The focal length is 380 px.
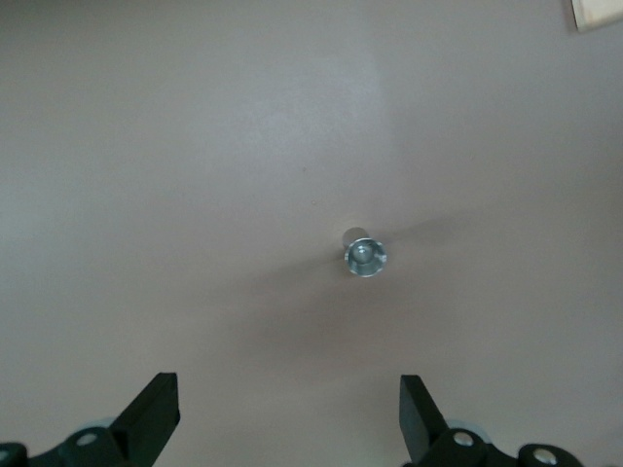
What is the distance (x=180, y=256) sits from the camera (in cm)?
57.0

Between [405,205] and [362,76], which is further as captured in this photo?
[405,205]

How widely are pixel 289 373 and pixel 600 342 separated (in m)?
0.506

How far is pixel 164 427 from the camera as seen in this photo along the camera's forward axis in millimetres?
145

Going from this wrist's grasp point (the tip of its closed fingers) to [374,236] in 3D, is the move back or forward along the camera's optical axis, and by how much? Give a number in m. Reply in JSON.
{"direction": "forward", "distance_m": 0.405}

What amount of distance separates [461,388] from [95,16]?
77.9cm

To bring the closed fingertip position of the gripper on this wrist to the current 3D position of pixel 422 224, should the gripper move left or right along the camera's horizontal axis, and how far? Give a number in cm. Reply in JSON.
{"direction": "right", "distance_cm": 17.3}

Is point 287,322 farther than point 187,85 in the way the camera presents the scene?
Yes

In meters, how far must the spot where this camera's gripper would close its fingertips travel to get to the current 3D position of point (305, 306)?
0.426

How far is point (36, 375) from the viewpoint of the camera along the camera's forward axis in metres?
0.602

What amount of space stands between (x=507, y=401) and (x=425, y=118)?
1.577 feet

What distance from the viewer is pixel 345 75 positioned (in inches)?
20.73

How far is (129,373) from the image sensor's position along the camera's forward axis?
0.603 meters

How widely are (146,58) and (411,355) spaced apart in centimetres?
59.2

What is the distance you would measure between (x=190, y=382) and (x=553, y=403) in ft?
1.977

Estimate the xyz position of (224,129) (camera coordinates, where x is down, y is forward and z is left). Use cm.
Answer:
(-15.4, 53.7, 12.9)

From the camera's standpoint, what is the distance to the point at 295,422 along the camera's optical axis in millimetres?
623

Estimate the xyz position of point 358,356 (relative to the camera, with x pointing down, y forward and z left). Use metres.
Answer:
(0.191, 0.604, -0.070)

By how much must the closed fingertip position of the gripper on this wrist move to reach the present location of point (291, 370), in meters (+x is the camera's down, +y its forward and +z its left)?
(0.152, 0.442, 0.027)

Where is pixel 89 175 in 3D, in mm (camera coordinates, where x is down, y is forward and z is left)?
(-90, 546, 329)

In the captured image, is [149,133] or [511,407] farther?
[511,407]

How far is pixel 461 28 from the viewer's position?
51.7cm

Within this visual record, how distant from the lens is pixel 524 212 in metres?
0.566

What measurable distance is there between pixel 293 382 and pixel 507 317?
0.358 metres

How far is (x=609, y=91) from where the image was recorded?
536 mm

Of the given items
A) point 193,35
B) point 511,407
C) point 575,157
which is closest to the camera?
point 193,35

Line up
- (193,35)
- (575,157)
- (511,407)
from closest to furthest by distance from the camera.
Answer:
(193,35)
(575,157)
(511,407)
